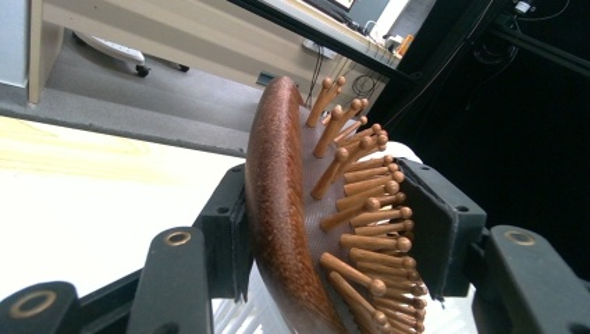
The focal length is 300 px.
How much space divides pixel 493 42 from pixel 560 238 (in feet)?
2.554

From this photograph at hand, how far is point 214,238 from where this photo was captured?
7.5 cm

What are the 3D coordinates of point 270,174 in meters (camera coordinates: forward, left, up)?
(0.071, 0.006, -0.002)

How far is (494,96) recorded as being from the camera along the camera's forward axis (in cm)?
125.0

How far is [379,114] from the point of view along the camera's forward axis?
1416mm

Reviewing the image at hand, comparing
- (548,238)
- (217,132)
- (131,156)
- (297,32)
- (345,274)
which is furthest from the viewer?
(217,132)

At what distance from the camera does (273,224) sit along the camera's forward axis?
67 mm

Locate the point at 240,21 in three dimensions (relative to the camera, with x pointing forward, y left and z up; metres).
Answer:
(1.190, 0.221, 0.576)

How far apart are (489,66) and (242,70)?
3.444ft

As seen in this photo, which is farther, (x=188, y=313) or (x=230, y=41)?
(x=230, y=41)

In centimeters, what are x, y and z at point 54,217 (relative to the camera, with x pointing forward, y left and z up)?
(20.8, 16.7, -3.5)

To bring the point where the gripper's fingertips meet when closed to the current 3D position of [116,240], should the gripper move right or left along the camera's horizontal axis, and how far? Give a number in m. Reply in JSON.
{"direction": "left", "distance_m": 0.139}

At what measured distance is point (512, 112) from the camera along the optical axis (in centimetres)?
118.9

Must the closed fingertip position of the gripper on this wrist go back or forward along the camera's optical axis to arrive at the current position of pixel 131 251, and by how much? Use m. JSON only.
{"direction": "forward", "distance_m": 0.102}

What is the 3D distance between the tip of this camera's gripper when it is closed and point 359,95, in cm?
162.6

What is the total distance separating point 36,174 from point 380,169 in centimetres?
25.9

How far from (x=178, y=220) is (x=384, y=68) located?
1152 mm

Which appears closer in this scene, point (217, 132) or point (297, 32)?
point (297, 32)

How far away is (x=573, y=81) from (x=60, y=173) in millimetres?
1410

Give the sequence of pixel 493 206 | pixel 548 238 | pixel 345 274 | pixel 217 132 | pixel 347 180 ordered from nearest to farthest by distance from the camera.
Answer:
pixel 345 274
pixel 347 180
pixel 548 238
pixel 493 206
pixel 217 132

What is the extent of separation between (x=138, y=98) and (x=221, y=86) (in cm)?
64.3

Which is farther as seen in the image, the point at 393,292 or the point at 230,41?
the point at 230,41

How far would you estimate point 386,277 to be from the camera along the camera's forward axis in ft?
0.270

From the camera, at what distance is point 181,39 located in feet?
3.847

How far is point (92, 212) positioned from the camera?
225 millimetres

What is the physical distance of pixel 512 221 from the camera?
45.51 inches

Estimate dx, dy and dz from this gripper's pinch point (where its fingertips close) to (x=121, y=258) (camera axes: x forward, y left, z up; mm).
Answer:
(95, 131, -56)
